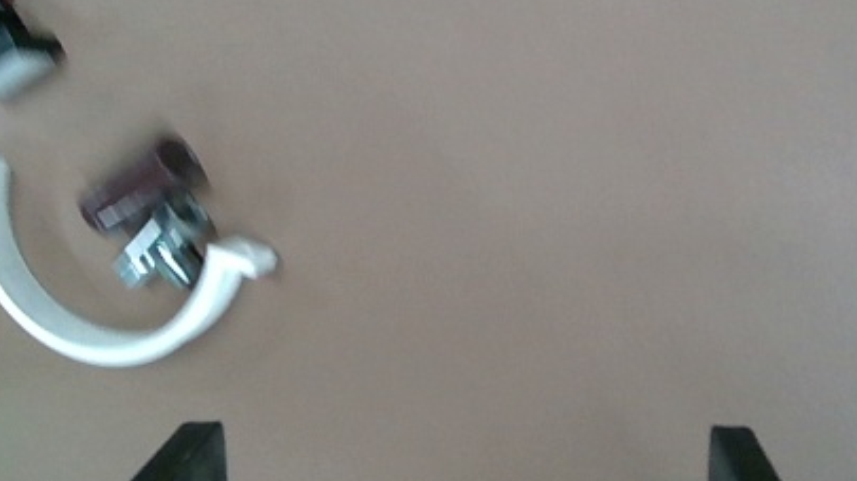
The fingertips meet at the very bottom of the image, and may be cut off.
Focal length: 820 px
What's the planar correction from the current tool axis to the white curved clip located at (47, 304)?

It's 27 centimetres to the left and 5 centimetres down.

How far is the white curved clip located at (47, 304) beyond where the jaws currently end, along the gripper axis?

31 centimetres from the fingertips.

